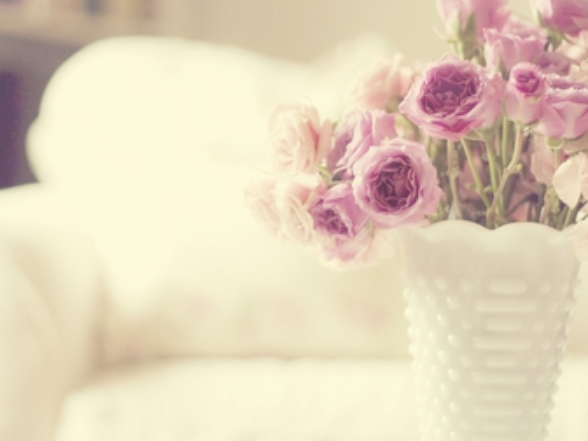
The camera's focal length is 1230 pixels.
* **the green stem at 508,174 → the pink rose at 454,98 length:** 6.5 centimetres.
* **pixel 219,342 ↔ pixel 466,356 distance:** 32.6 centimetres.
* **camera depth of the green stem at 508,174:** 70.1 centimetres.
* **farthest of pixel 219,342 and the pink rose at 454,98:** Pixel 219,342.
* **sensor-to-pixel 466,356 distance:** 73.6 centimetres.
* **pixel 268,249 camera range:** 101.2 centimetres.
